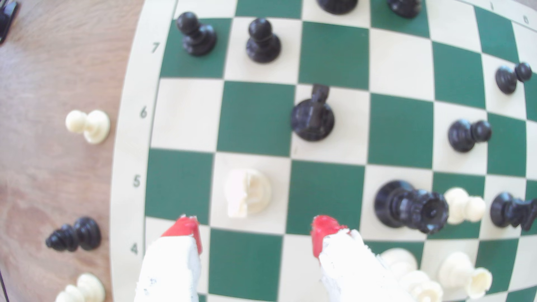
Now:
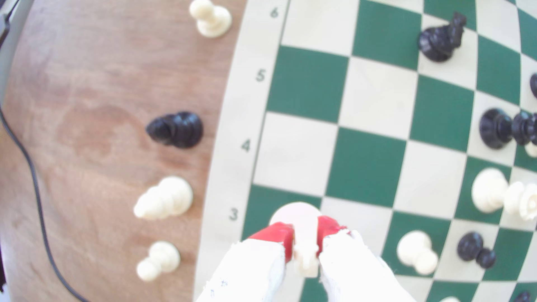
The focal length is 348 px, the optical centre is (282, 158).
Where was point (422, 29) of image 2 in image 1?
[296, 103]
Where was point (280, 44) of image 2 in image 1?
[150, 147]
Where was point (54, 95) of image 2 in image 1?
out of view
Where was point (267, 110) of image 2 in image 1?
[145, 214]
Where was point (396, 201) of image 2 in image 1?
[280, 293]
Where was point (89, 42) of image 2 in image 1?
[14, 146]
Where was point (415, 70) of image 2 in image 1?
[288, 155]
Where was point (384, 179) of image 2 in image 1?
[264, 273]
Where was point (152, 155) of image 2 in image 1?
[69, 253]
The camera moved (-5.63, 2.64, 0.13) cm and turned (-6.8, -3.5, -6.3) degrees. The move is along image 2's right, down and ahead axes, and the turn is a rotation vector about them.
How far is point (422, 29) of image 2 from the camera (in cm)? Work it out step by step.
Same point in image 1: (296, 103)
Lens distortion: too large to triangulate
Depth by eye ≈ 16.4 cm
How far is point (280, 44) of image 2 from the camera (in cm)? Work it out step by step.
Same point in image 1: (150, 147)
Lens distortion: too large to triangulate
Depth by eye ≈ 17.2 cm
